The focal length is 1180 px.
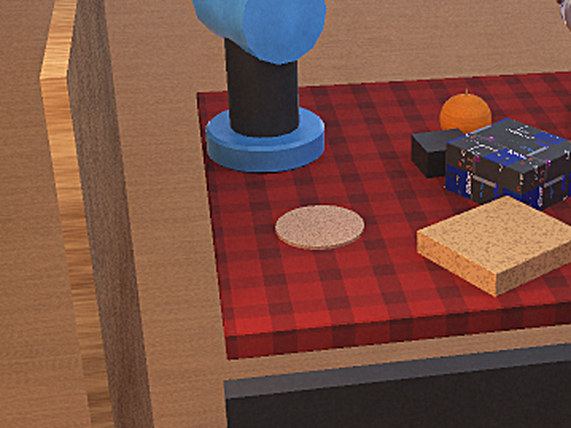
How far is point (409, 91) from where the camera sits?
64.87 inches

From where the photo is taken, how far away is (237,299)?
1.168 metres

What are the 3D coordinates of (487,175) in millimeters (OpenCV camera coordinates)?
(224, -43, 1306)

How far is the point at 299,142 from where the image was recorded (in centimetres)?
141.8

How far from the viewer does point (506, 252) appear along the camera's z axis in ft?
3.856

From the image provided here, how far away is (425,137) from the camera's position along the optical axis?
1.419 meters

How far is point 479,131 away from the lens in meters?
1.367

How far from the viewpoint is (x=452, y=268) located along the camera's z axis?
119.3 centimetres

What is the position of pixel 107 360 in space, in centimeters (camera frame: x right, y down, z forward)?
(-16.3, 13.6, 112.6)

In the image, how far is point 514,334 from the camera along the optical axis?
2.626 meters

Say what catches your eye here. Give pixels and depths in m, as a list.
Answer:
- coaster [320,228]: 1.286 m
